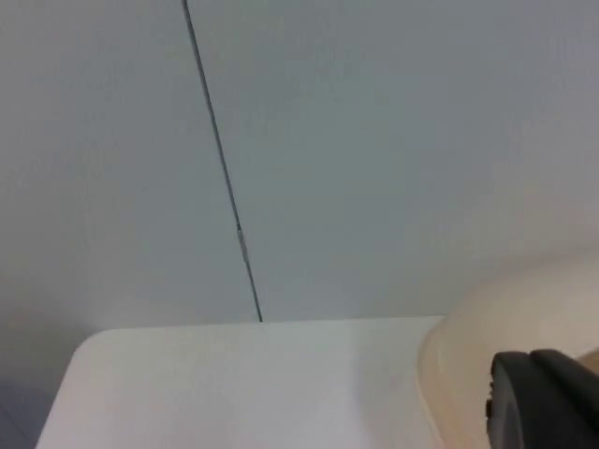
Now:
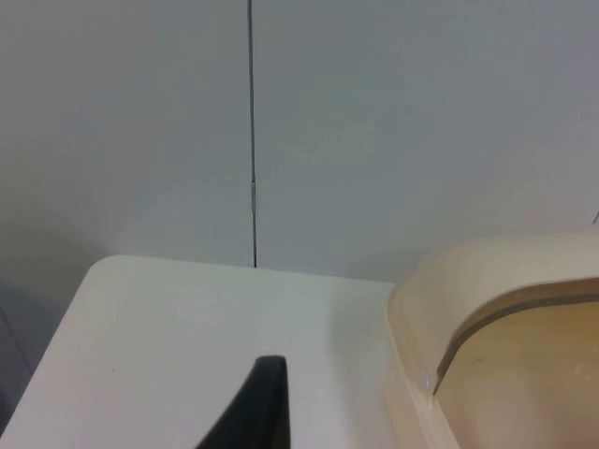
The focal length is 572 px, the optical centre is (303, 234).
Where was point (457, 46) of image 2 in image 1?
[455, 31]
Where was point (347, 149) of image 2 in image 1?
[341, 175]
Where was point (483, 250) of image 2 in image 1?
[532, 294]
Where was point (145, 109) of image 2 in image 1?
[94, 167]
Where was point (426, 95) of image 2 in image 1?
[426, 97]
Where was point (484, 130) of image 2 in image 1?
[505, 127]
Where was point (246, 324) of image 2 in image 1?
[256, 395]
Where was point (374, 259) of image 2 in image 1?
[396, 293]
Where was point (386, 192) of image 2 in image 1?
[396, 217]
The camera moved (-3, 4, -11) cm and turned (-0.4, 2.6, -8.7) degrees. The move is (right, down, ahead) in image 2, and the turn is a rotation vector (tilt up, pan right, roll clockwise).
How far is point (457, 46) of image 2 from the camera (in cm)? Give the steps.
Match in image 1: (455, 31)
Lens distortion: small
Corrected for the turn = (455, 31) rotated by (0.4, -2.6, 8.7) degrees = (457, 52)
Parallax in y = 52 - 46 = 6 px, too small to triangulate
Estimated depth ≈ 54.4 cm
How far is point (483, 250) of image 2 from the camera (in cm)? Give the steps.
Match in image 1: (532, 294)
Lens distortion: small
Corrected for the turn = (532, 294) rotated by (0.4, -2.6, 8.7) degrees = (491, 320)
Parallax in y = 320 - 250 = 70 px
Pixels from centre = 320 - 234 = 86 px
Depth = (focal length · move down - pixels from centre · move ahead) / parallax = (572 · 4 - 86 · (-11)) / 70 = (2288 - (-946)) / 70 = 3234 / 70 = 46.2 cm
